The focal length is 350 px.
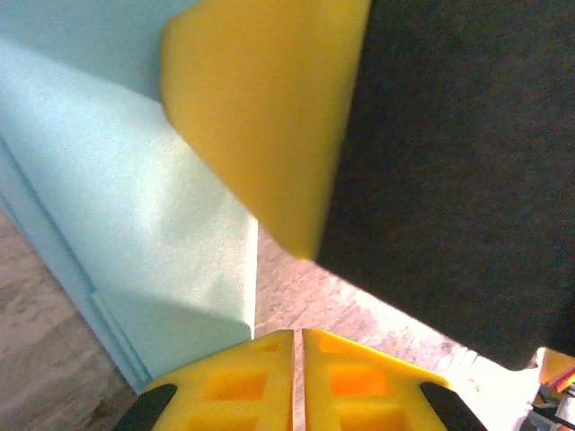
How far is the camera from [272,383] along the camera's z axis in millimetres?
64

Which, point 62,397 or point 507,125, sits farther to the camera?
point 62,397

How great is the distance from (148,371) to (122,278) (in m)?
0.022

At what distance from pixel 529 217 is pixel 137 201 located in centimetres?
6.0

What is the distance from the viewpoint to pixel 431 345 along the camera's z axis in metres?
0.199

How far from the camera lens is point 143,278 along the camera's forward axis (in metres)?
0.068

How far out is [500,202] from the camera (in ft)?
0.122

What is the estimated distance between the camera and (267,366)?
70 mm

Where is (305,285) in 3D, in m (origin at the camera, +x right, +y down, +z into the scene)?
(0.004, 0.021, 0.106)

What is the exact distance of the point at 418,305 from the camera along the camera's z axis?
0.043 m

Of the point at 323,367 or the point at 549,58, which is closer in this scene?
the point at 549,58

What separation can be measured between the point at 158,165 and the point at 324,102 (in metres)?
0.040

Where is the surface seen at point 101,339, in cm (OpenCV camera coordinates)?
(-3.6, 2.4, 6.6)

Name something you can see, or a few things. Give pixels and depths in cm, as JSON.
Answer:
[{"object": "paper", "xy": [126, 206], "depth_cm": 6.3}]

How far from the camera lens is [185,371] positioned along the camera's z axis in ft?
0.224

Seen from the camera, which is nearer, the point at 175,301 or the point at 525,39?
the point at 525,39

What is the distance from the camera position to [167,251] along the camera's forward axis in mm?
70
